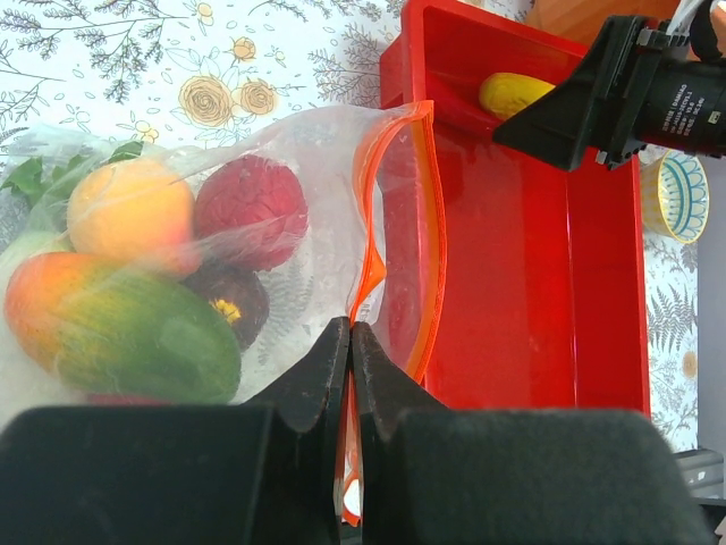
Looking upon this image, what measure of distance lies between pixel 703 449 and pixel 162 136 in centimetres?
84.8

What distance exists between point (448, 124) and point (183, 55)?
0.814ft

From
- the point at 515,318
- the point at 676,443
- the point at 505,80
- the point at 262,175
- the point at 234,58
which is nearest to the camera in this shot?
the point at 262,175

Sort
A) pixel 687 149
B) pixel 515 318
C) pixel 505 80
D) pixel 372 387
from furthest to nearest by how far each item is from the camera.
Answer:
pixel 515 318 → pixel 505 80 → pixel 687 149 → pixel 372 387

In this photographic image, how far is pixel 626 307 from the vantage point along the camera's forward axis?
0.470 m

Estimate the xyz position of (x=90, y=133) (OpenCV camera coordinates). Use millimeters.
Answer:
(-179, -97, 298)

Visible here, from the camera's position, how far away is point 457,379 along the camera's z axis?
0.435 metres

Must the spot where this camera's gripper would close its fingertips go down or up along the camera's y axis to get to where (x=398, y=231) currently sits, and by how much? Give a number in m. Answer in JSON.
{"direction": "up", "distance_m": 0.053}

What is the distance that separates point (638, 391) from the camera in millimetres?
460

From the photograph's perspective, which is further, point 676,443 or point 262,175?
point 676,443

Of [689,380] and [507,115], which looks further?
[689,380]

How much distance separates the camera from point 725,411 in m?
0.671

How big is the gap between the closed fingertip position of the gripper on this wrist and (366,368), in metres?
0.051

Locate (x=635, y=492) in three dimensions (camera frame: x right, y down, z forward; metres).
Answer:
(0.018, 0.014, 0.029)

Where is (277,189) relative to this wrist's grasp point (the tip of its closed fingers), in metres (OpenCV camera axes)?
(-0.044, -0.069, 0.112)

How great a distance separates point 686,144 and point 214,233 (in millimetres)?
312

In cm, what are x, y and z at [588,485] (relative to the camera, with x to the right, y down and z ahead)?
(1.5, 1.4, 2.9)

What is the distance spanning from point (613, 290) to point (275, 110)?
1.298 feet

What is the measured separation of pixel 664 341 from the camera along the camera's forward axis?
62.0 cm

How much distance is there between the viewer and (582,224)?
0.506 m

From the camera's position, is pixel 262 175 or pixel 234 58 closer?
pixel 262 175

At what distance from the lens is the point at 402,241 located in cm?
33.7

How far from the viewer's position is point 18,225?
10.91 inches

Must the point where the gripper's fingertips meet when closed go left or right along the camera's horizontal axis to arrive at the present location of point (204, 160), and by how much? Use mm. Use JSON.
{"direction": "left", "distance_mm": 104}

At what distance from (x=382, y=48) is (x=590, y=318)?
36.6 cm

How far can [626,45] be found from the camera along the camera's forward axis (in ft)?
0.927

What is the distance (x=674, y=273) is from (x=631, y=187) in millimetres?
263
